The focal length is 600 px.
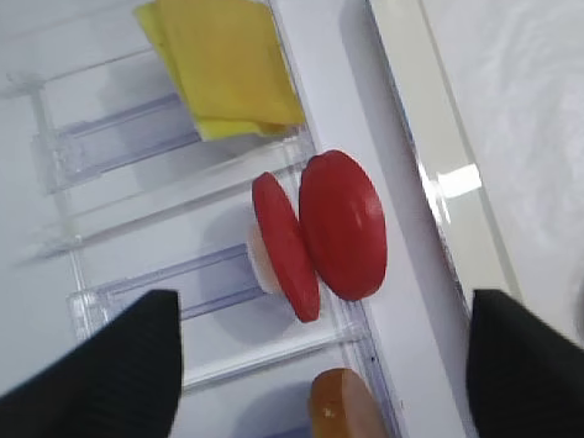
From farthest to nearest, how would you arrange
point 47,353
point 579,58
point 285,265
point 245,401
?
point 47,353 → point 245,401 → point 579,58 → point 285,265

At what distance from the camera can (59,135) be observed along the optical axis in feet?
1.38

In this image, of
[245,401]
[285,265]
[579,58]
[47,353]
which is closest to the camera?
[285,265]

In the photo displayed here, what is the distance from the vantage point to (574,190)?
0.34m

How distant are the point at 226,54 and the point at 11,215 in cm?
19.9

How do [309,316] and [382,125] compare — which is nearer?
[309,316]

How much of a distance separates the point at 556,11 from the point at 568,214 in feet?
0.40

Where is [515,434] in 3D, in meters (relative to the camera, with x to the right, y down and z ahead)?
(0.035, 0.034, 0.096)

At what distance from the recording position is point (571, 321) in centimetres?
34.1

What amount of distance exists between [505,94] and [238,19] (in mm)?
165

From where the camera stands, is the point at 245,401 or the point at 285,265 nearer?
the point at 285,265

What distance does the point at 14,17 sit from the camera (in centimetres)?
43.5

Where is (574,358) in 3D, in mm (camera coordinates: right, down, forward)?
(42, 20, 88)

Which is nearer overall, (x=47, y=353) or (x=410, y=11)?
(x=410, y=11)

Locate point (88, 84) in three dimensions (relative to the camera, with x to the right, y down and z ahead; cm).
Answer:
(-13.9, -9.2, 41.9)

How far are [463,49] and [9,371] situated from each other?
1.180ft

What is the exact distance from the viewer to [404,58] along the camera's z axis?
1.210 feet

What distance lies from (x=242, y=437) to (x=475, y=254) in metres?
0.18

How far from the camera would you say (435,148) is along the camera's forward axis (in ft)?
1.19

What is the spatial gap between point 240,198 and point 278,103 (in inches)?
2.73

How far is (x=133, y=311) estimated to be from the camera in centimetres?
10.8

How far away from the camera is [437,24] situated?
36.7 centimetres

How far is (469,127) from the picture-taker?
0.36 meters
